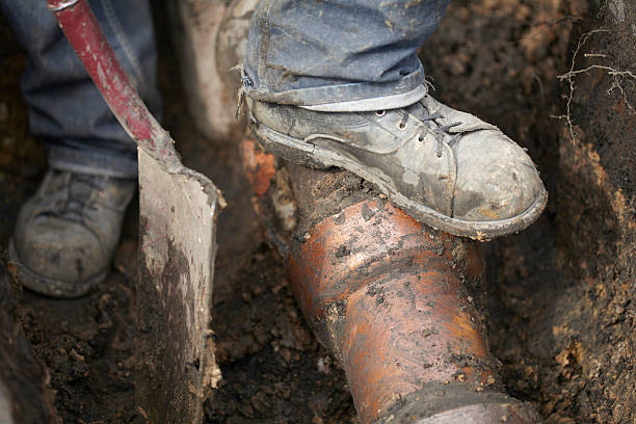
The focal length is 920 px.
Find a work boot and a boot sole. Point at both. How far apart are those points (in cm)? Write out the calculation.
Work boot: pixel (416, 162), depth ≈ 86.9 cm
Boot sole: pixel (390, 190), depth ≈ 88.2 cm
Offset in the image plane ≈ 3.5 cm
Depth offset = 88.2 - 86.9 = 1.3 cm
Distance = sqrt(offset in the image plane^2 + depth offset^2) = sqrt(3.5^2 + 1.3^2) = 3.7 cm
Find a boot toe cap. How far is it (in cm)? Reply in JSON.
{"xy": [59, 249], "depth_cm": 105.5}
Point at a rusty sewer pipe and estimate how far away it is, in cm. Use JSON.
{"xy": [389, 301], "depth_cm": 85.0}
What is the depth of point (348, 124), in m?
0.885
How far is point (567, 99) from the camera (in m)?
1.021
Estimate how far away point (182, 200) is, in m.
0.854
